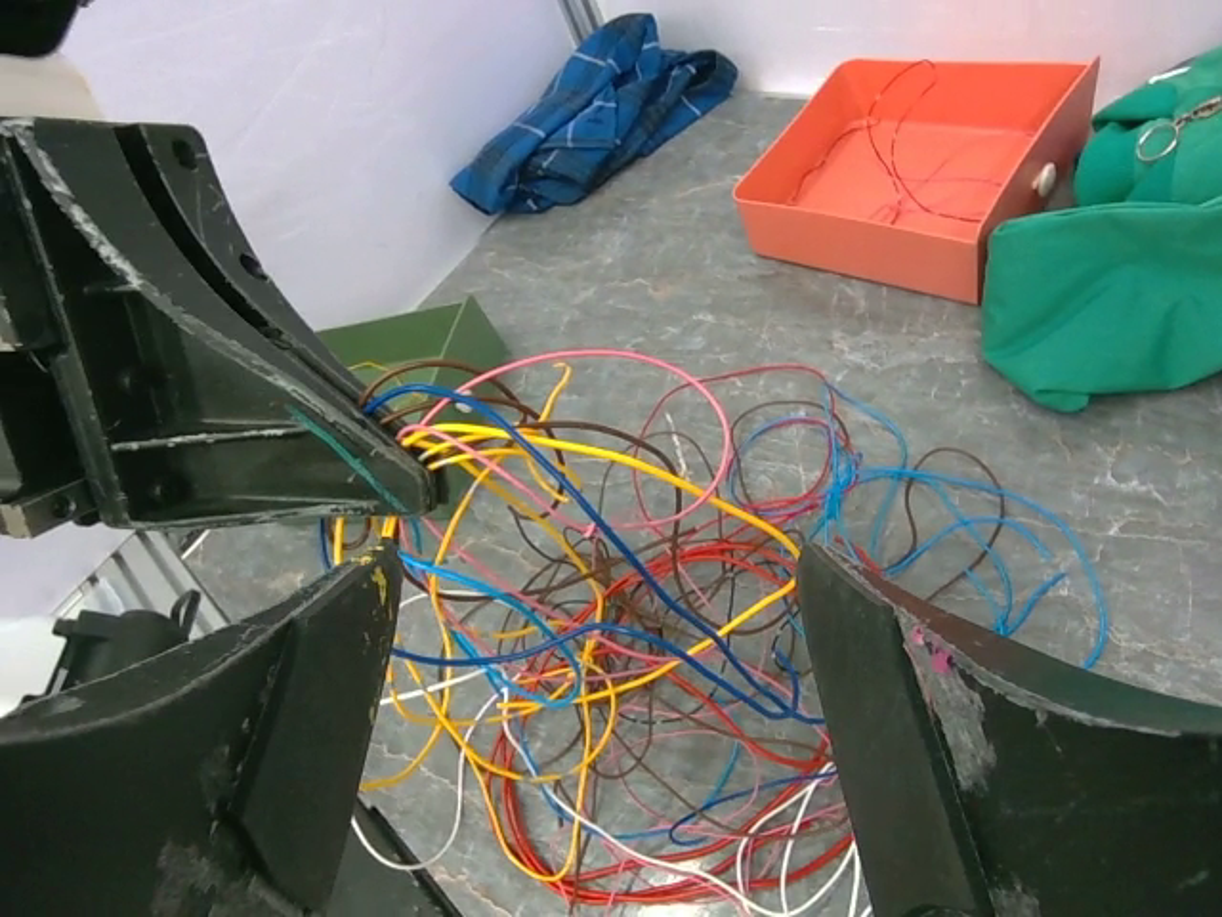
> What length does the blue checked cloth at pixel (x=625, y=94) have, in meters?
around 0.263 meters
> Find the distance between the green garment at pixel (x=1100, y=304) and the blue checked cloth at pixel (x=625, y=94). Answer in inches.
around 20.0 inches
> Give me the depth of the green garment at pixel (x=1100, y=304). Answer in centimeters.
around 41.6 centimeters
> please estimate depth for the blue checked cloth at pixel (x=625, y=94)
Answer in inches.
around 29.5 inches
